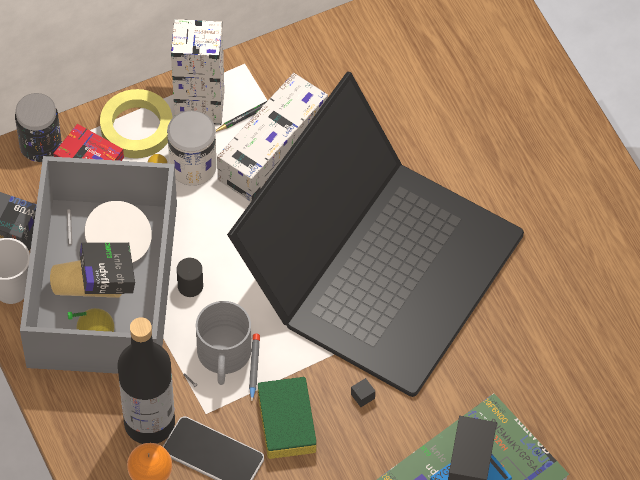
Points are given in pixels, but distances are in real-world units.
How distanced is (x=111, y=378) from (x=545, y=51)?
35.49 inches

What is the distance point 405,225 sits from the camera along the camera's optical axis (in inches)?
159.41

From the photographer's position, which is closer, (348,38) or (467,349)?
(467,349)

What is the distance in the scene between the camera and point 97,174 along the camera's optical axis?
3.997 meters

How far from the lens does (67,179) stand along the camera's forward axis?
4016 millimetres

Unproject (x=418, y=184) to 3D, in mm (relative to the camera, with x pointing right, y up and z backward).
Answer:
(154, 87, -4086)

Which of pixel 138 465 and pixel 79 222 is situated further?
pixel 79 222

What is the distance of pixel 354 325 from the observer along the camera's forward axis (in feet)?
12.991

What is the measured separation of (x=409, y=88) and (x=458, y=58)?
0.325 feet

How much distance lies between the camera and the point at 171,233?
3995 mm

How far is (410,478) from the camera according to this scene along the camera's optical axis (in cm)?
382.0

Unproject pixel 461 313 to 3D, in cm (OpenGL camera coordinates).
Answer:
(21.5, -11.2, -397.4)

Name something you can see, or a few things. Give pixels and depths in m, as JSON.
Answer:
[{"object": "mug", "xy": [223, 338], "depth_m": 3.955}, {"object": "laptop", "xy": [369, 247], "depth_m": 4.029}]

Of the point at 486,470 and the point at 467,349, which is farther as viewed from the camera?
the point at 467,349

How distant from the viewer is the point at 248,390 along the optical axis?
154.22 inches

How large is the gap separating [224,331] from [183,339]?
0.207ft

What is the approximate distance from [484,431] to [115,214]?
68.9cm

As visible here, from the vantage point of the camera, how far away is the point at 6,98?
4384 millimetres
